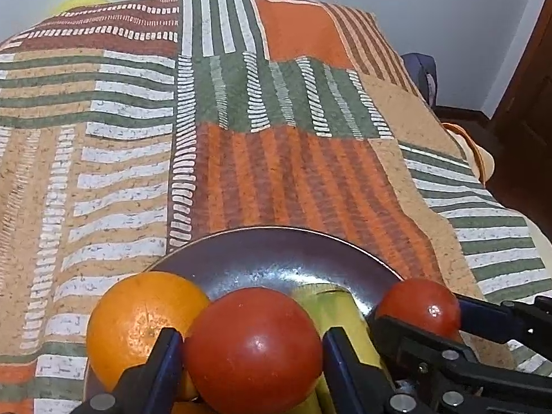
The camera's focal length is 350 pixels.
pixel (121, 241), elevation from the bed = 0.0 cm
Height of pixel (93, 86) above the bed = 3.1 cm
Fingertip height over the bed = 4.8 cm
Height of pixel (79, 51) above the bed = 5.1 cm
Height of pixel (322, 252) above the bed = 1.6 cm
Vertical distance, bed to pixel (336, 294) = 3.0 cm
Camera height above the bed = 17.2 cm
